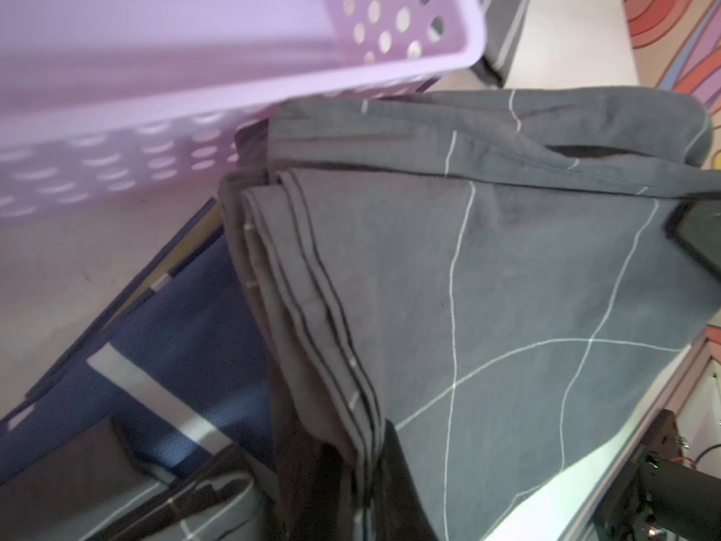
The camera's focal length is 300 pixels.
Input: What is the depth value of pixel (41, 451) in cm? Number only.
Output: 10.9
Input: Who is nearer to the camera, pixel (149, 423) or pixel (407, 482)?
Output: pixel (407, 482)
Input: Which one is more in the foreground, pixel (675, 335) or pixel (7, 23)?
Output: pixel (7, 23)
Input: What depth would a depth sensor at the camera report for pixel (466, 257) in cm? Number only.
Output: 11.0
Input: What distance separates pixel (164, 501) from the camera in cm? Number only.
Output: 11.7
